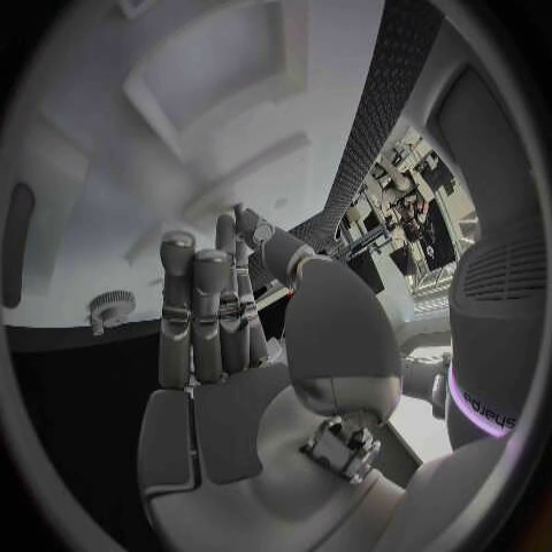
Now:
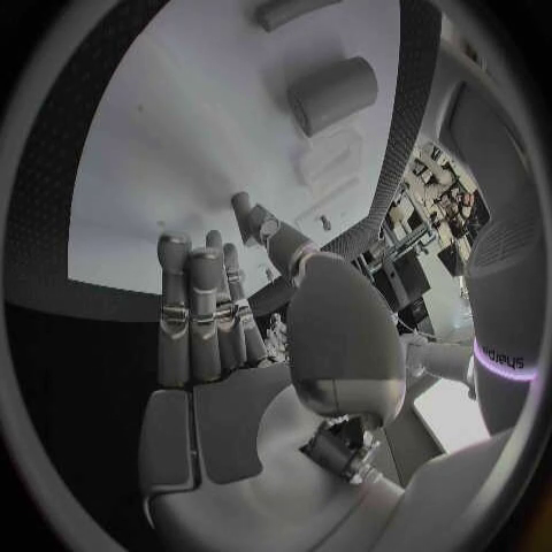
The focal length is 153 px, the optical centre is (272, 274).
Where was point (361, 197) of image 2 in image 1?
[313, 178]
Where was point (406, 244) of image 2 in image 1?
[362, 244]
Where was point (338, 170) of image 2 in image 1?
[258, 104]
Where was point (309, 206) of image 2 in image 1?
[204, 185]
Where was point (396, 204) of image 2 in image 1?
[353, 204]
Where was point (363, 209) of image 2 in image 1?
[317, 201]
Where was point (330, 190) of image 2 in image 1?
[245, 151]
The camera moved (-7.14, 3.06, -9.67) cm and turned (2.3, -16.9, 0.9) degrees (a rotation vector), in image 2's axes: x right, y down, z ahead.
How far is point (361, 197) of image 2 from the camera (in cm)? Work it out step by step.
In image 1: (313, 178)
Lens distortion: too large to triangulate
Depth ≈ 23.6 cm
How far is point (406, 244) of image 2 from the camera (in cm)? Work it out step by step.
In image 1: (362, 244)
Lens distortion: too large to triangulate
Depth ≈ 98.1 cm
